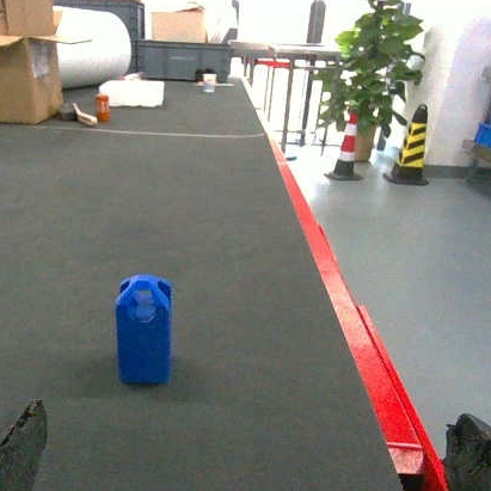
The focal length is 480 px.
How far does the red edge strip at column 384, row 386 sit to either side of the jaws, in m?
Right 0.159 m.

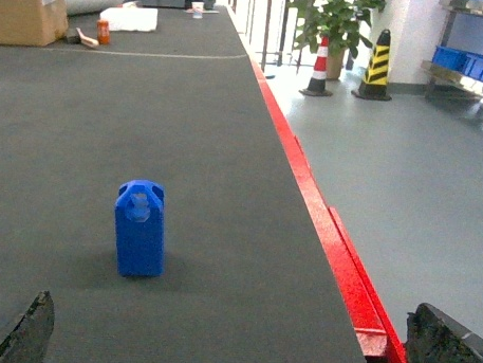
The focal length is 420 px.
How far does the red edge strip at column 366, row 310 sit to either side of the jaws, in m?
Right 0.157 m.

